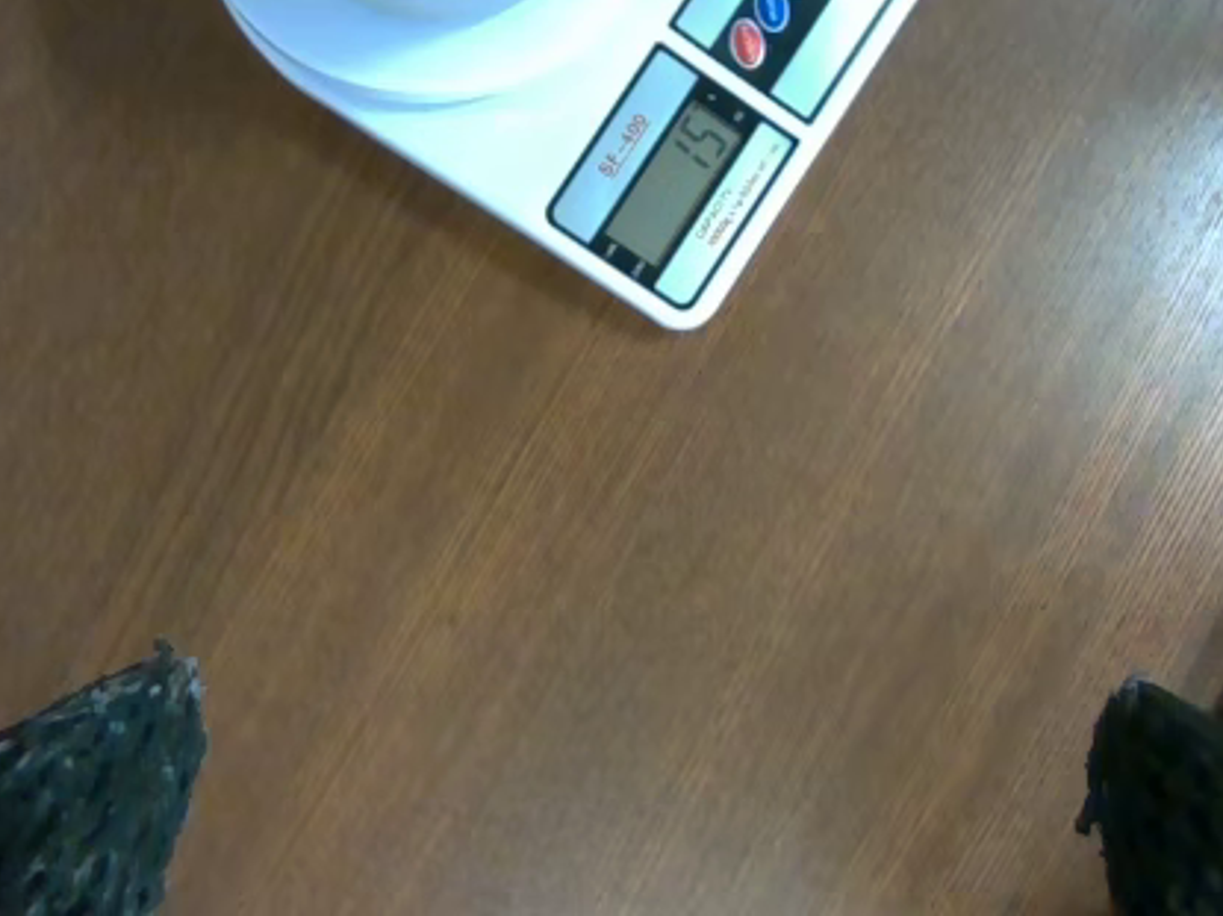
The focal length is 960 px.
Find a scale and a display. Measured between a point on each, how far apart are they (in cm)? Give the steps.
Scale: pixel (617, 104), depth ≈ 30.4 cm
Display: pixel (702, 139), depth ≈ 30.8 cm
Difference across the image ≈ 2.9 cm
Depth difference = 30.8 - 30.4 = 0.4 cm
Straight-line distance = √(difference across the image² + depth difference²) = √(2.9² + 0.4²) = 2.9 cm
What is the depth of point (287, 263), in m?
0.322
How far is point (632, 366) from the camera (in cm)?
32.2
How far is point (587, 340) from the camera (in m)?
0.322
